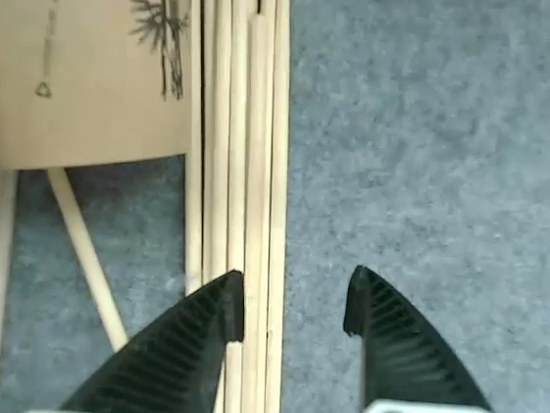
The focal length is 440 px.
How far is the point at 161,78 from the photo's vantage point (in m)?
0.116

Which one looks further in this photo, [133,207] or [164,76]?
[133,207]

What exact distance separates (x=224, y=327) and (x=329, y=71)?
10.0 centimetres

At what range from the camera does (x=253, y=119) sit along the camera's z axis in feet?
0.519

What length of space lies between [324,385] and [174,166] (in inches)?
3.92

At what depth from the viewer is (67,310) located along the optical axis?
0.161 metres

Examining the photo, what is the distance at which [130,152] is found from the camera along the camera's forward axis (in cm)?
11.5

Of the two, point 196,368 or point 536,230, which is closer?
point 196,368

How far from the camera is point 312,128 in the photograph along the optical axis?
163 millimetres

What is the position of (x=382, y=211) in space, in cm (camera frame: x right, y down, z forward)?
(4.1, 0.2, 16.7)

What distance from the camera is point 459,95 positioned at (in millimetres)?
168

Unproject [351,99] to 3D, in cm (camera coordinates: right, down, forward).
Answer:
(2.9, -4.0, 16.4)

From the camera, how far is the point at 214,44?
0.158 metres

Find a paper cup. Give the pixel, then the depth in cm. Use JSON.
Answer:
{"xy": [92, 60], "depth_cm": 10.6}

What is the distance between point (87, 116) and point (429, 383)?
0.096m

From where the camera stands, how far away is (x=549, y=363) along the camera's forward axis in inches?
7.01

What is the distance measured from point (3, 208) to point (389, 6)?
0.158 metres

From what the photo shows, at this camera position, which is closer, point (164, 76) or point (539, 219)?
point (164, 76)
